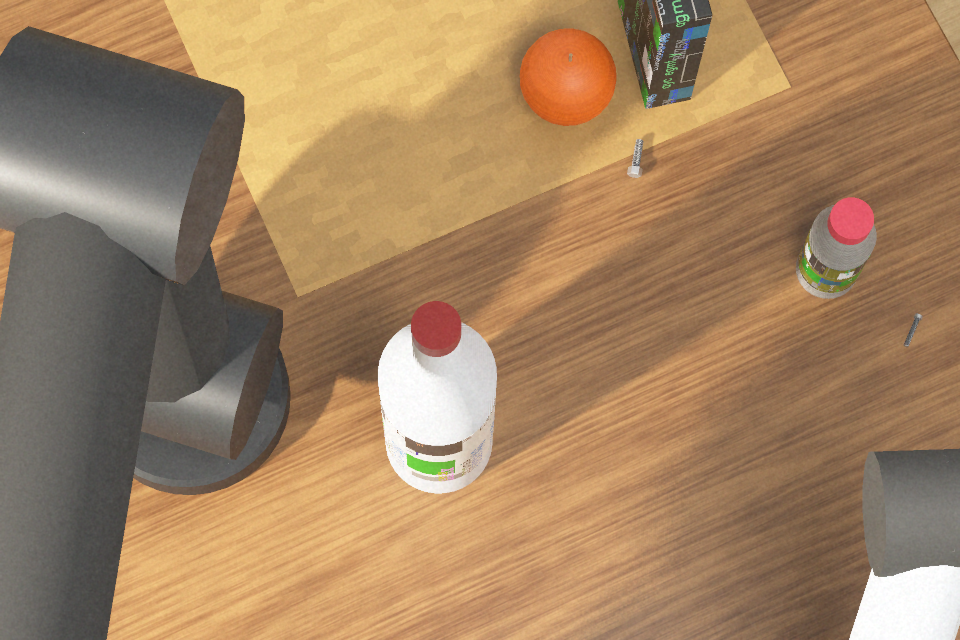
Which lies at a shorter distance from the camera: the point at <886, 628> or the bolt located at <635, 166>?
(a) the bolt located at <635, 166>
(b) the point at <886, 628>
b
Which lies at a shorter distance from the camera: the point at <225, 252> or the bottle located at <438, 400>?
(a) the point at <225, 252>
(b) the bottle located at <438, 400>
b
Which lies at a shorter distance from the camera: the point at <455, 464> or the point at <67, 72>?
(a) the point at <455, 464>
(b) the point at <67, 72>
b
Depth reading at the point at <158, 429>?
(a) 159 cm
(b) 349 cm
a
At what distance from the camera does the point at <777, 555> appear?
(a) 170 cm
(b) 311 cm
a
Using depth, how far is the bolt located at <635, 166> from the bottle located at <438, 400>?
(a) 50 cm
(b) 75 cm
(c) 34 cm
c
